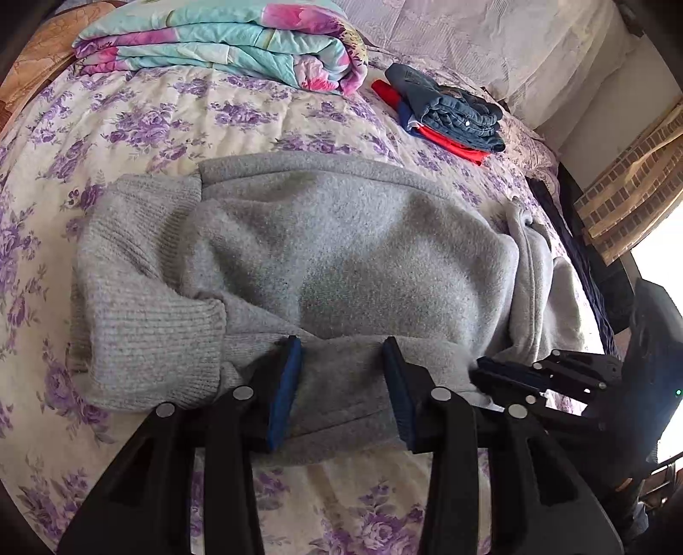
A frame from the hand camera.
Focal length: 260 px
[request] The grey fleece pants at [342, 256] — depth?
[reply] 128 mm
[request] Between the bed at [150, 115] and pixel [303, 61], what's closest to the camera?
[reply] the bed at [150, 115]
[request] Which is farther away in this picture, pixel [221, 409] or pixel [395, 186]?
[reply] pixel [395, 186]
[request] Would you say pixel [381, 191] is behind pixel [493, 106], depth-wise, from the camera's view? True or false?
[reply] false
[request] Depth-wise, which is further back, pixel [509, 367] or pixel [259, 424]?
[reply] pixel [509, 367]
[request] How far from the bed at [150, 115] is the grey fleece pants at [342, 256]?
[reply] 214 mm
